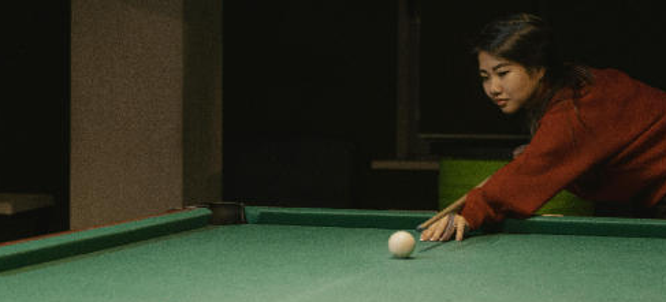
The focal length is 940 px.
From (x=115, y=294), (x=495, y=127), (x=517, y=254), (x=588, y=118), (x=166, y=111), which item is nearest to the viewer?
(x=115, y=294)

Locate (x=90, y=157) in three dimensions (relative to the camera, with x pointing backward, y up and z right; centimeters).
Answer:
(-431, -3, -110)

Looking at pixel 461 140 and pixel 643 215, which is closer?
pixel 643 215

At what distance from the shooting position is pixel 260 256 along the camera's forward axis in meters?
2.03

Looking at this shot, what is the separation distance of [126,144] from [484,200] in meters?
2.30

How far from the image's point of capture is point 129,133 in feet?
13.9

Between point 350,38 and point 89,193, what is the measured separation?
176 centimetres

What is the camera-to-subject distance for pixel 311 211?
2576mm

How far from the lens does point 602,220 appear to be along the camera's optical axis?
92.9 inches

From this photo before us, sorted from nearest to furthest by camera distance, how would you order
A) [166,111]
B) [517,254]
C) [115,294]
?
[115,294], [517,254], [166,111]

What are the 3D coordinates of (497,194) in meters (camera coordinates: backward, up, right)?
(-2.38, -0.11, 0.42)

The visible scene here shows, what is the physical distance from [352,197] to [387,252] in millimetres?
2934

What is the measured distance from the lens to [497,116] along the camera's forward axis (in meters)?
5.10

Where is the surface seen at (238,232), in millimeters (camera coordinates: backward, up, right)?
(-2425, -211, -242)

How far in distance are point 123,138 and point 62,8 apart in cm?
152

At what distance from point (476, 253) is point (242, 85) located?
3.54 m

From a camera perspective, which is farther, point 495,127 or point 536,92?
point 495,127

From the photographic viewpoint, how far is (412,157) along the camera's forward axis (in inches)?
209

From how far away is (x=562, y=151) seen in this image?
2.54 meters

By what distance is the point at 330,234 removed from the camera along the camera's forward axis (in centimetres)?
238

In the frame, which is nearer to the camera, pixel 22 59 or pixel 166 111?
pixel 166 111

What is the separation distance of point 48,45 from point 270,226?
335 centimetres

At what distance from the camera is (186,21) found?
164 inches
